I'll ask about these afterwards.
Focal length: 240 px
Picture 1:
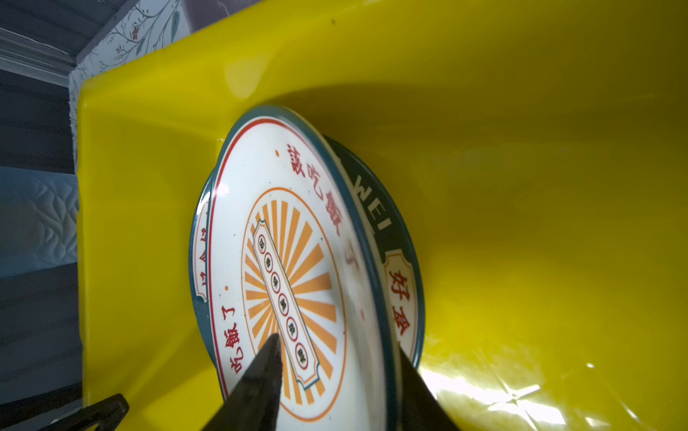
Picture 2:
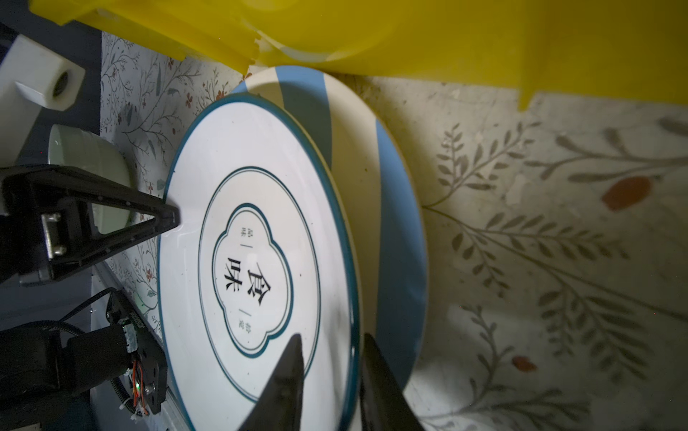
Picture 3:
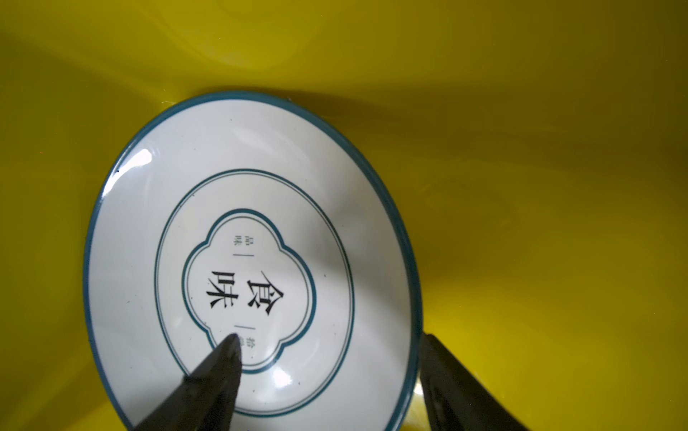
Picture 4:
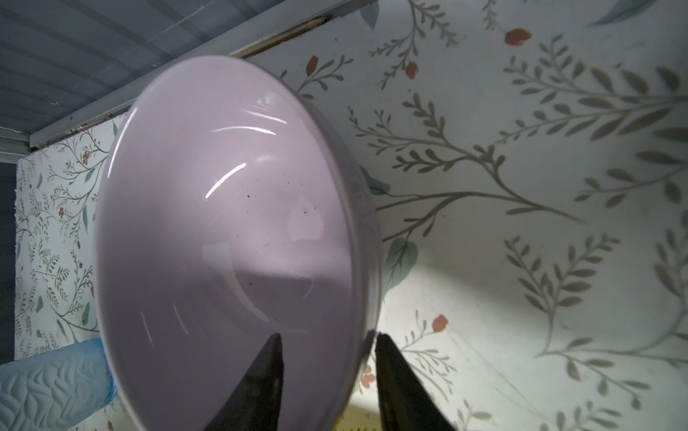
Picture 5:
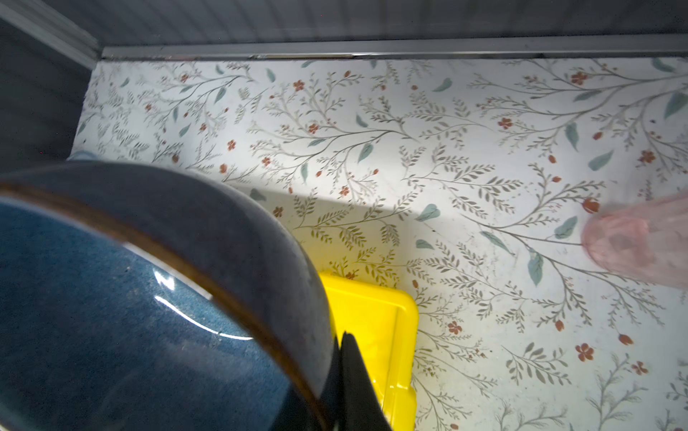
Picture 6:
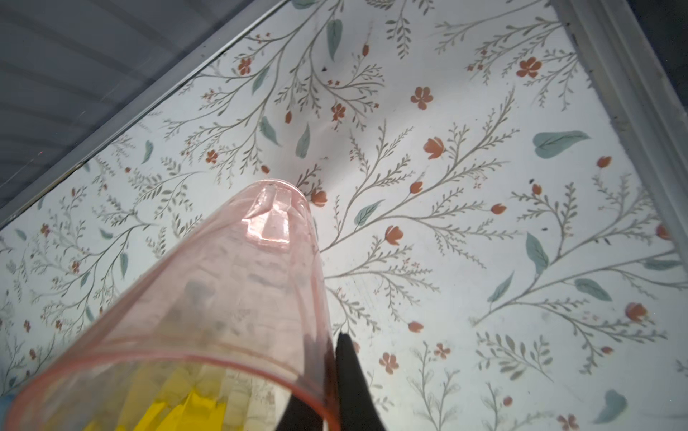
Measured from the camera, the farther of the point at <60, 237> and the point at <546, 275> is the point at <60, 237>.
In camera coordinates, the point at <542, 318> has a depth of 17.9 centimetres.
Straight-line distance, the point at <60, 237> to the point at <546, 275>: 55.5 centimetres.
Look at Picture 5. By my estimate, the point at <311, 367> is 6.5 centimetres from the camera.
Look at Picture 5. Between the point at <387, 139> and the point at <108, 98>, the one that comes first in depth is the point at <387, 139>.
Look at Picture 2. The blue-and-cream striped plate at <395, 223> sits 10.0 centimetres from the camera.
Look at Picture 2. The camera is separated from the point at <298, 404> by 6.7 centimetres.
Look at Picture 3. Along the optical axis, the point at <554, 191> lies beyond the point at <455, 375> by 4.5 centimetres.
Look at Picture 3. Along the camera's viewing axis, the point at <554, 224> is 11.5 centimetres out.
